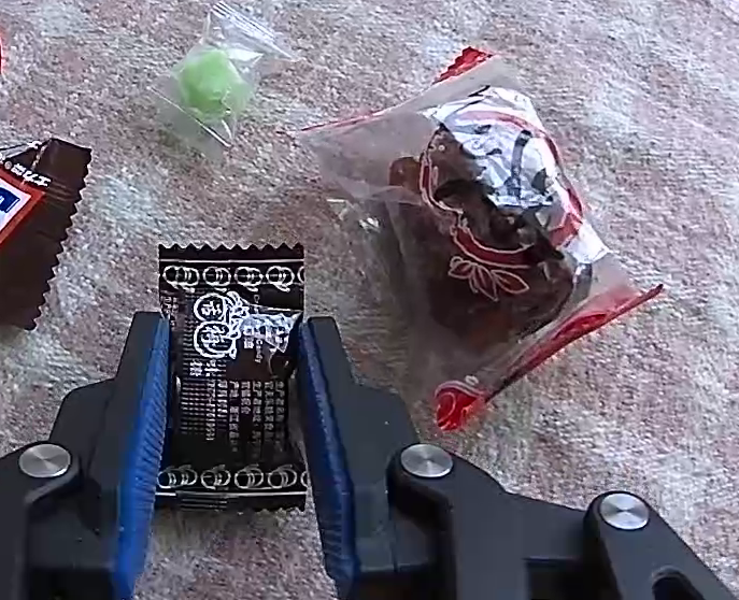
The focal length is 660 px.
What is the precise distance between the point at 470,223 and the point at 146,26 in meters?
0.100

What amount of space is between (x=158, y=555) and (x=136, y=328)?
1.79 inches

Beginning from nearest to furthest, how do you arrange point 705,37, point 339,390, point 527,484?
point 339,390 → point 527,484 → point 705,37

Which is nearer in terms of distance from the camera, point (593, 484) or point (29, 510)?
point (29, 510)

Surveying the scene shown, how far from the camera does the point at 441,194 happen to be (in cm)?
11.8

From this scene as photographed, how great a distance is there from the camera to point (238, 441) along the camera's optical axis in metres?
0.117

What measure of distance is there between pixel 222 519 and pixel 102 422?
42mm

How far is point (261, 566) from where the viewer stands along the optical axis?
4.69 inches

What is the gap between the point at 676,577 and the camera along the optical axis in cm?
6.8

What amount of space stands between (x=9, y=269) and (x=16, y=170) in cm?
2.1

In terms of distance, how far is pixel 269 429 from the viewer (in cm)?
11.9

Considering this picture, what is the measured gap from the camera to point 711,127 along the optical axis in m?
0.171

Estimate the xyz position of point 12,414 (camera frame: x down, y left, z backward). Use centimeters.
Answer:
(2.6, 7.0, -11.9)

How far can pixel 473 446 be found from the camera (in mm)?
133

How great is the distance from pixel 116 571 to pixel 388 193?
0.088 metres

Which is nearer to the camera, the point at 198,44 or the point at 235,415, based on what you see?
the point at 235,415

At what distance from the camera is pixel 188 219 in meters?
0.138

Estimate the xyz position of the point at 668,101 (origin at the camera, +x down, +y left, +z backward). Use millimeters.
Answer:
(-51, -88, -171)

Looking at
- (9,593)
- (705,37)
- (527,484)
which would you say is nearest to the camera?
(9,593)

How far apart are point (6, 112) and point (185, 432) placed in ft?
0.299

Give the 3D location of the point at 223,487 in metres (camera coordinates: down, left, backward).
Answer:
(0.035, 0.025, -0.117)

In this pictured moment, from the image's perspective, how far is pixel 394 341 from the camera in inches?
5.39

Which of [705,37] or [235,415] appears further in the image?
[705,37]
